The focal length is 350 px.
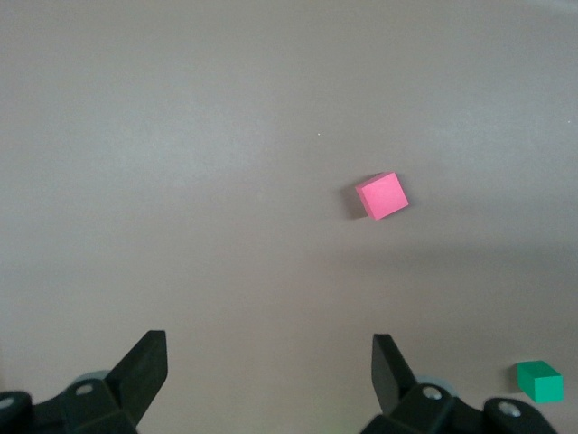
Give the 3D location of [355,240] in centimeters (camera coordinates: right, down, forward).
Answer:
(11.6, 3.5, 63.8)

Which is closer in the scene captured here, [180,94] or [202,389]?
[180,94]

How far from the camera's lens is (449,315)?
2.149 ft

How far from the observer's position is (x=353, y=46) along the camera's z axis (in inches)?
23.25

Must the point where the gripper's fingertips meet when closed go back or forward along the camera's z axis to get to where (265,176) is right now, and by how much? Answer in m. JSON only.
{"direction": "forward", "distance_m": 0.460}

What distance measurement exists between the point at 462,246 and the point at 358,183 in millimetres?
225

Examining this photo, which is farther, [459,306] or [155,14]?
[459,306]

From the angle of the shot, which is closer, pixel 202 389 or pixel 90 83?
pixel 90 83

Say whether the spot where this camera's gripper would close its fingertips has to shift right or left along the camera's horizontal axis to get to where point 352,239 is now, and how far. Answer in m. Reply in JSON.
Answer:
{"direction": "right", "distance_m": 0.121}

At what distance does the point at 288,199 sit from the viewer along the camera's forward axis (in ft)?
2.06

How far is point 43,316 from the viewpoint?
66.9 cm

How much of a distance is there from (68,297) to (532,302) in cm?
87.7

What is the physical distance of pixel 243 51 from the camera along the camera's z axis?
595 mm

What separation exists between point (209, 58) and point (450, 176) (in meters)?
0.47

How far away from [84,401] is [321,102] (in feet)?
1.89

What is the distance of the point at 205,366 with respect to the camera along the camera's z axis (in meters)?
0.68

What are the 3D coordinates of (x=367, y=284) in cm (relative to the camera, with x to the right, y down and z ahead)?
(14.0, 11.7, 64.9)

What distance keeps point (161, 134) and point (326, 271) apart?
385 millimetres

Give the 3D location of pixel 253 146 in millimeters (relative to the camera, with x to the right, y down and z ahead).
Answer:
(-68, -130, 617)

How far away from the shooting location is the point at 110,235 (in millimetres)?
644

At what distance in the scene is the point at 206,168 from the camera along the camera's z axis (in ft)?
2.05

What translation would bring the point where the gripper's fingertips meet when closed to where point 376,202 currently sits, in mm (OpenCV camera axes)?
(147, -93, 404)

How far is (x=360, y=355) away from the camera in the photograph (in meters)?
0.67

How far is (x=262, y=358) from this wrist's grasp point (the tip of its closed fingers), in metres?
0.55

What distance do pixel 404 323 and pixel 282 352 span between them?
23.8 cm
